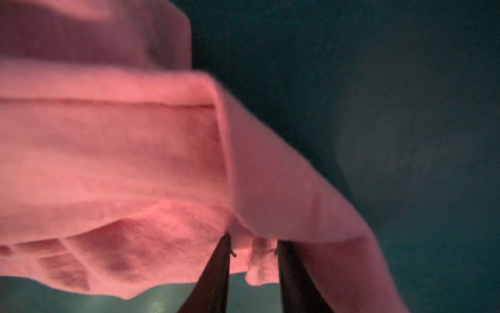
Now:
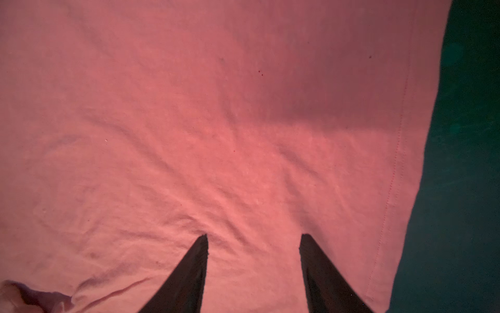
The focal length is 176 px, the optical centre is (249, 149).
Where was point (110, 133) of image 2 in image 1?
out of view
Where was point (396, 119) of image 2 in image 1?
out of view
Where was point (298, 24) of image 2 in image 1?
out of view
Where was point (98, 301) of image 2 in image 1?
out of view
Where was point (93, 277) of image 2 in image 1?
out of view
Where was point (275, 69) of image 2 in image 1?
out of view
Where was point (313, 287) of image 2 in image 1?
on the gripper
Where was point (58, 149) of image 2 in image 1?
out of view
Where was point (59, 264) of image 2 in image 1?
out of view
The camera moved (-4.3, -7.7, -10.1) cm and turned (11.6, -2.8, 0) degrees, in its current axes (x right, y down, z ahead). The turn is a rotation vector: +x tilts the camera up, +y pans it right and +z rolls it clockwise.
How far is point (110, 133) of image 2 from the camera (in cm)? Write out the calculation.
Match in image 1: out of view, so can't triangulate
Depth ~ 18.0 cm
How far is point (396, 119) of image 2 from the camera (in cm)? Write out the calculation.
Match in image 1: out of view, so can't triangulate
Depth ~ 14.3 cm
